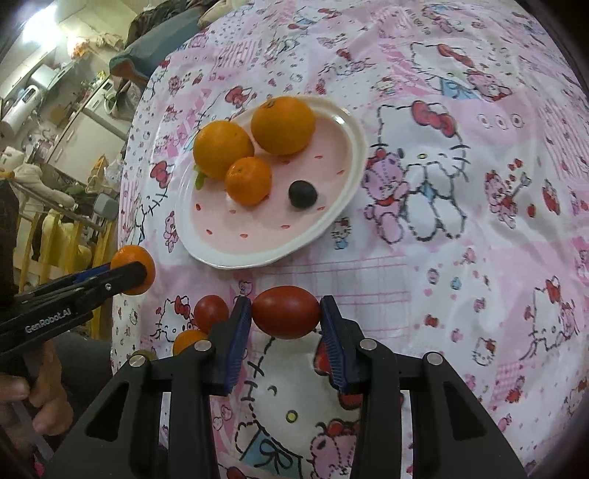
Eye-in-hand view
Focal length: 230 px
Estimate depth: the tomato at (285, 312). 0.111 m, roughly.
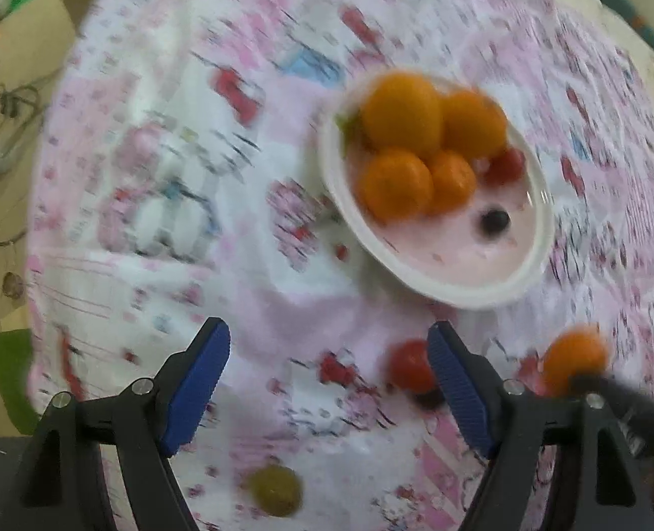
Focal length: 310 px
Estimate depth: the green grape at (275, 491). 0.123 m, roughly.
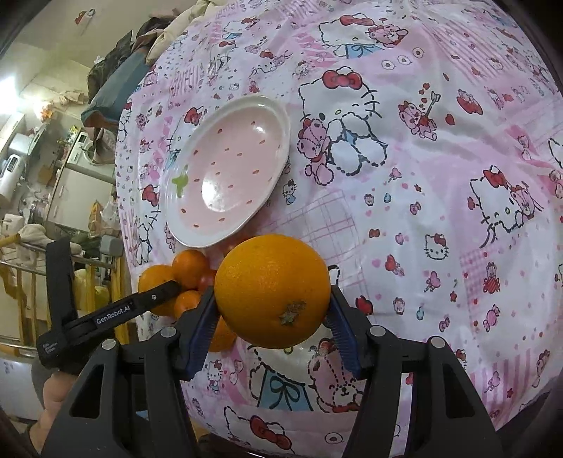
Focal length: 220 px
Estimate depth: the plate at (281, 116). 0.204 m, roughly.
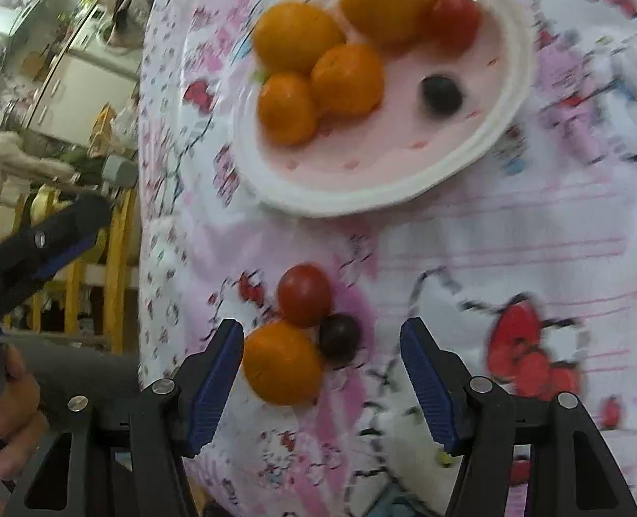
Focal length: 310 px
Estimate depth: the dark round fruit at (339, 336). 0.151 m, roughly.
